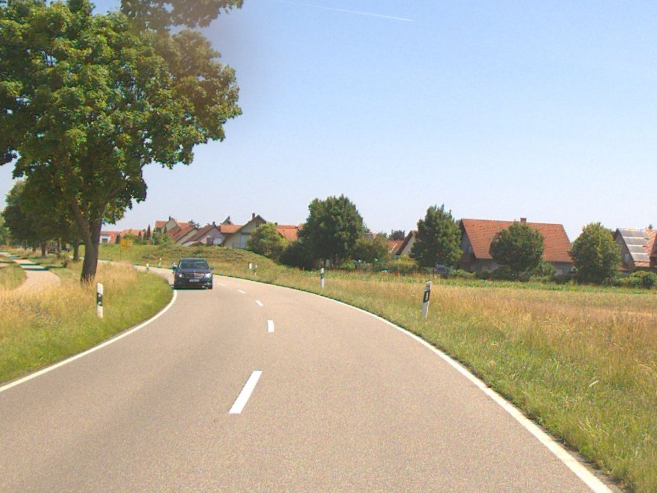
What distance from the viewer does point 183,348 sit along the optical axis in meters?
18.5

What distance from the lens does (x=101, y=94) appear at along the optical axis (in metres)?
36.1

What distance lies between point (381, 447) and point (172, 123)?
95.8 feet

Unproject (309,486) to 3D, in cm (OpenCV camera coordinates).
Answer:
(-13, 154, 720)

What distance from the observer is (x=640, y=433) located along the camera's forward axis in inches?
316

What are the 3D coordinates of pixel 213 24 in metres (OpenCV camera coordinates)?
(-1.58, -2.90, 14.75)

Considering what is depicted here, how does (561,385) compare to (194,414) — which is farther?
(561,385)

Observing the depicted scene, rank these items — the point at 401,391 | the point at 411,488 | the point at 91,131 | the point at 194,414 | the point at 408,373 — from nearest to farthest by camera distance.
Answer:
1. the point at 411,488
2. the point at 194,414
3. the point at 401,391
4. the point at 408,373
5. the point at 91,131

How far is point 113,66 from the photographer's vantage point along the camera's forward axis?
38.7 meters

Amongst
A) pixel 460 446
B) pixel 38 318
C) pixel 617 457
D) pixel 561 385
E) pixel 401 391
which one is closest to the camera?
pixel 617 457

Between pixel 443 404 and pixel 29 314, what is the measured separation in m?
13.5

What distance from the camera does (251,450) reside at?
28.3ft

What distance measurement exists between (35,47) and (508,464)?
33.2 m

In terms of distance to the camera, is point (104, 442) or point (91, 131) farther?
point (91, 131)

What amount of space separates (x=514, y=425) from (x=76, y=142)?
27.8 m

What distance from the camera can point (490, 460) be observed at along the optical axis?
322 inches

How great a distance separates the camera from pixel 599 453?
817 centimetres

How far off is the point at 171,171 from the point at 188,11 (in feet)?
72.5

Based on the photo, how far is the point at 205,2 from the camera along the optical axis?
47.2 feet

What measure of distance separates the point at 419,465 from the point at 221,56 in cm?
3364

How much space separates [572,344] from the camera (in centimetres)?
1665

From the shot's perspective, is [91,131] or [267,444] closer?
[267,444]

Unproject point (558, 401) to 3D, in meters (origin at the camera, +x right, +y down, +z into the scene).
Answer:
(2.24, 1.44, 10.25)
